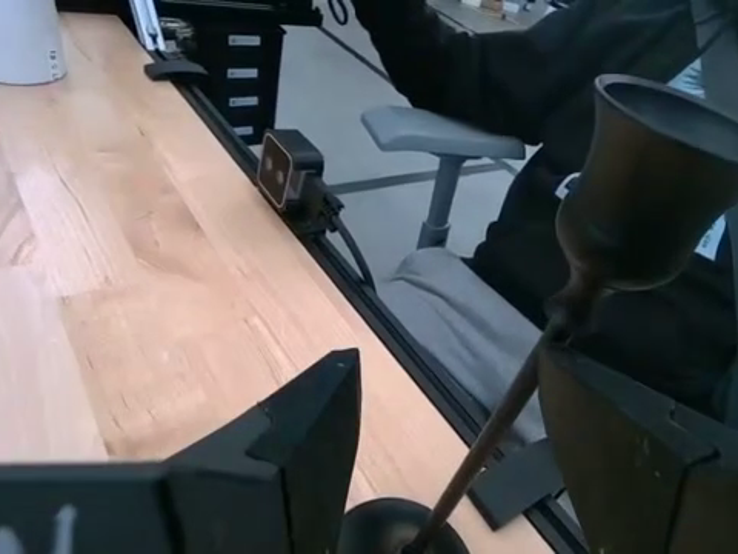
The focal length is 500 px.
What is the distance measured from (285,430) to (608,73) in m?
0.66

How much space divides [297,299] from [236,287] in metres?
0.04

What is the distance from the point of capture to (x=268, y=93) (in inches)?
31.22

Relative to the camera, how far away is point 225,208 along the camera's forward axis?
1.243 feet

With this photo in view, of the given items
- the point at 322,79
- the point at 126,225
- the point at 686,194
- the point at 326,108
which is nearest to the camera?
the point at 686,194

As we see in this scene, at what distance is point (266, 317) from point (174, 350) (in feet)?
0.18

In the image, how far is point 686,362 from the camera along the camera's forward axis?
50.8 centimetres

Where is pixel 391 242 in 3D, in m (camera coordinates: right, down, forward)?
(0.086, -0.127, 1.844)

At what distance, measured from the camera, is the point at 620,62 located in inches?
22.69

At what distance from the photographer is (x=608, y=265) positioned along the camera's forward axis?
9.2 cm

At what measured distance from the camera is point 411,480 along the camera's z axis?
0.24 metres

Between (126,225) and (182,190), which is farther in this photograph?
(182,190)

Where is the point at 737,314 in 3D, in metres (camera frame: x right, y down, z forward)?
(0.390, 0.040, 0.493)

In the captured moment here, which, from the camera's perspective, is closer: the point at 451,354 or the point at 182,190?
the point at 182,190

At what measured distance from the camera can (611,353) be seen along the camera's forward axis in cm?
52.3

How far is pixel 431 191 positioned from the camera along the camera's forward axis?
2.19 metres

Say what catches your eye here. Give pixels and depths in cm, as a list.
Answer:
- chair (449,139): 66.9 cm
- cup (675,154): 7.7 cm

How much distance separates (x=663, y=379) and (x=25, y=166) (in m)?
0.61
